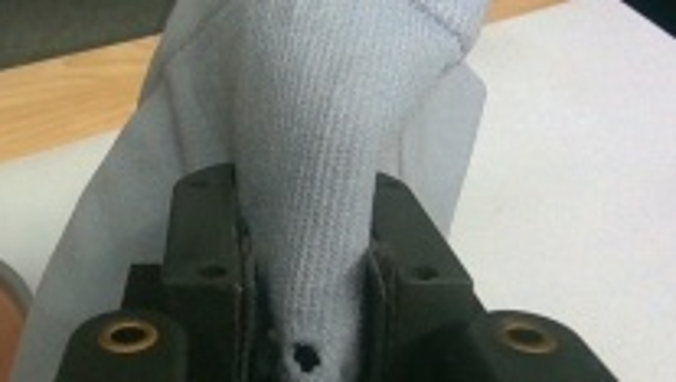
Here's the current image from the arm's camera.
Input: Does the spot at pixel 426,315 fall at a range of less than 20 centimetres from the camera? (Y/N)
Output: Y
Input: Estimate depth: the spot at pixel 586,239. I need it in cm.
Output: 46.4 centimetres
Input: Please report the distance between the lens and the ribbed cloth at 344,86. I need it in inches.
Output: 3.8 inches
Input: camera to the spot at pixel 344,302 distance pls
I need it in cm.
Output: 8.7 centimetres
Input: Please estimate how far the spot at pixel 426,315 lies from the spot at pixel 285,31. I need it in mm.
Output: 44 millimetres
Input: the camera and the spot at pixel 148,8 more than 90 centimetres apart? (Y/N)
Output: Y
